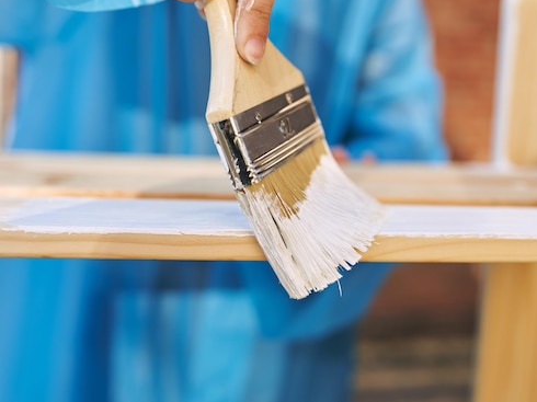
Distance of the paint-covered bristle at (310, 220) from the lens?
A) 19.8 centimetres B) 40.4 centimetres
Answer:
B) 40.4 centimetres
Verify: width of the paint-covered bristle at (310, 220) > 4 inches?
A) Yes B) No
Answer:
B) No
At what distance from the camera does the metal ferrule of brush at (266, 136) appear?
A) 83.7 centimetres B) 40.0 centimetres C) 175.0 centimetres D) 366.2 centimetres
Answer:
B) 40.0 centimetres
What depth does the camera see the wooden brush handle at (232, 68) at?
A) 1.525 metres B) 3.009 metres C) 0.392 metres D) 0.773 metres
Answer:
C) 0.392 metres
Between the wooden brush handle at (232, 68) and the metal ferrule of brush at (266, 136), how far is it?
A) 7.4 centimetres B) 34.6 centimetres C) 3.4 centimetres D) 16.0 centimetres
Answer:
C) 3.4 centimetres
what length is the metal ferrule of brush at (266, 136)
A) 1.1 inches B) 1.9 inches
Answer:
B) 1.9 inches
